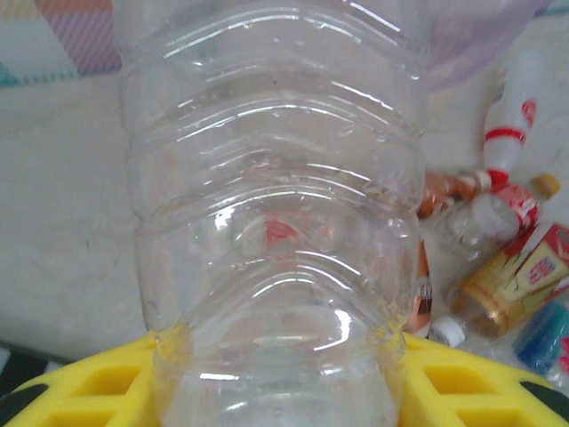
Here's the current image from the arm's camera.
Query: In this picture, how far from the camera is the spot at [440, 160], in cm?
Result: Estimated at 47.2 cm.
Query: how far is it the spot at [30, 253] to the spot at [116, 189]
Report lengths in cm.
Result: Close to 11.9 cm.
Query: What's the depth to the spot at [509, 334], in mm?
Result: 391 mm from the camera.
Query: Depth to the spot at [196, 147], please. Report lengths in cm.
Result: It's about 13.8 cm away.
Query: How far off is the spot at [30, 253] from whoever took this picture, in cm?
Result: The depth is 40.4 cm.
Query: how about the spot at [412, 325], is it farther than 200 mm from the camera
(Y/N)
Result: Y
